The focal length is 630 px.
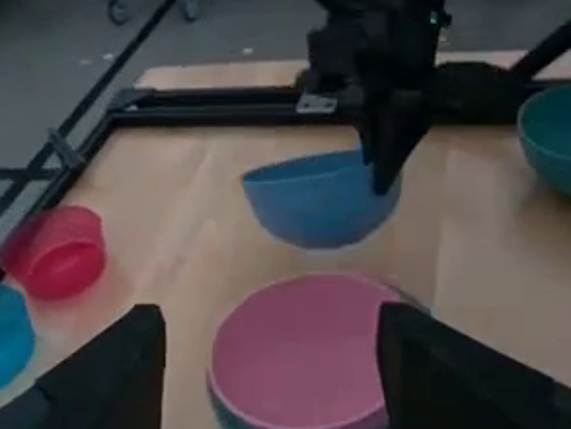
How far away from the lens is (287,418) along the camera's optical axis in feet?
1.36

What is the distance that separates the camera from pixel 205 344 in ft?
1.94

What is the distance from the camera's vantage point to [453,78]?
49.0cm

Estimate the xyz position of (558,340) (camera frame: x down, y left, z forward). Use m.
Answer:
(0.104, -0.223, 0.544)

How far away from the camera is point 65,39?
3245 mm

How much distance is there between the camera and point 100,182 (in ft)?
2.72

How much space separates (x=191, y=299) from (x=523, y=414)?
587 mm

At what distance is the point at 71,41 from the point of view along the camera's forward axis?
3.21m

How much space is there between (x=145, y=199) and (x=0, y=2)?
12.384 feet

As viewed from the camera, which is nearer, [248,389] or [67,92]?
[248,389]

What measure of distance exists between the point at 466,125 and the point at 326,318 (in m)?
0.42

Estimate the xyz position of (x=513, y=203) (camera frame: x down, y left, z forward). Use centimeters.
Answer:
(-1.1, -23.4, 68.2)

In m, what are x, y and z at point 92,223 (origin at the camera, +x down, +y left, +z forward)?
(0.010, 0.220, 0.700)

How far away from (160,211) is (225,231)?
9.7cm

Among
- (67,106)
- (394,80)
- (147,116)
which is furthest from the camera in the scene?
(67,106)

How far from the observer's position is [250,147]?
33.14 inches

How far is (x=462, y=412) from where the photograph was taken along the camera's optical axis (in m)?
0.08

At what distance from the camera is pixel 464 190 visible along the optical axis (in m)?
0.71

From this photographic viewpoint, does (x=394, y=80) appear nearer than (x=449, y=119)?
Yes

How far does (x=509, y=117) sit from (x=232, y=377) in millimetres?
514

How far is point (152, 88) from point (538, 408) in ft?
3.19

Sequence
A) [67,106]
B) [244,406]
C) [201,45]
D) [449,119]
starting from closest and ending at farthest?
[244,406] → [449,119] → [67,106] → [201,45]

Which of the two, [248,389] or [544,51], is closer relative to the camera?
[248,389]
